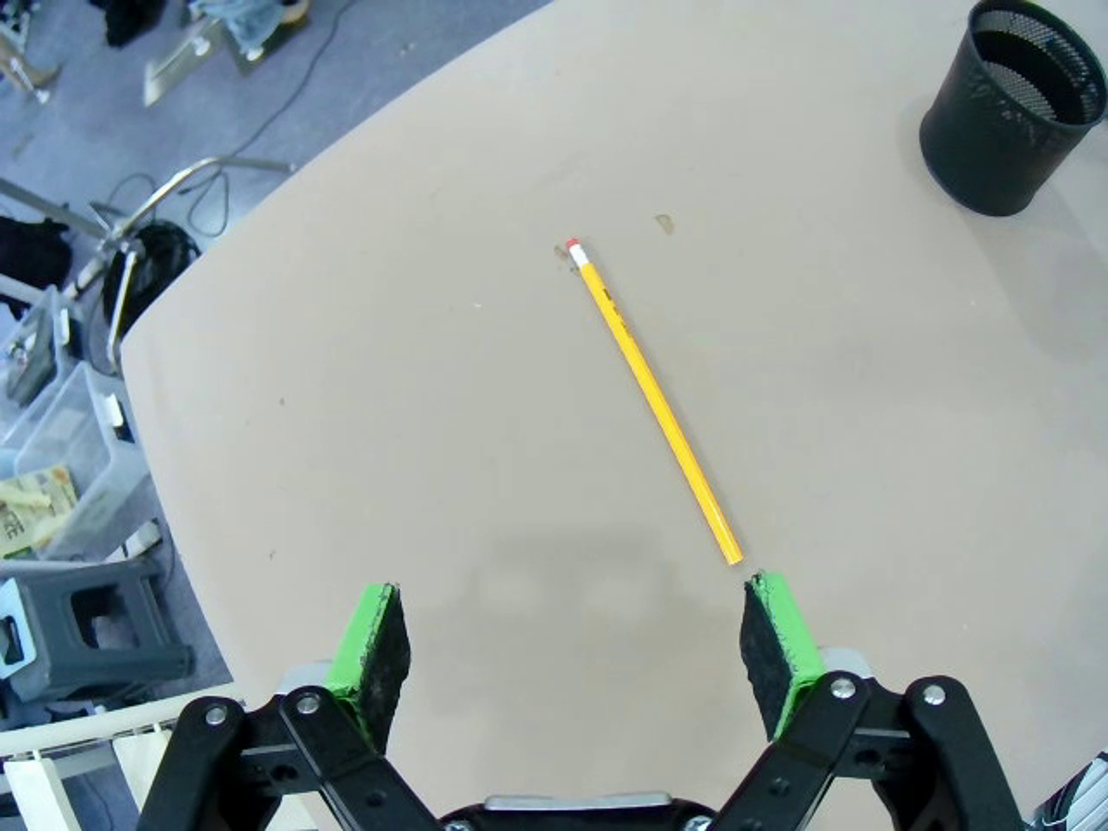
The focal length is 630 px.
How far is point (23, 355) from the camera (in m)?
1.474
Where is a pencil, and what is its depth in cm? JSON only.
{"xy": [657, 404], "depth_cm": 30.4}
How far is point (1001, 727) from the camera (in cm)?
24.3
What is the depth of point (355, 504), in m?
0.341
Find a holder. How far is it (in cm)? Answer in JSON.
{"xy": [1013, 104], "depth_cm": 19.4}
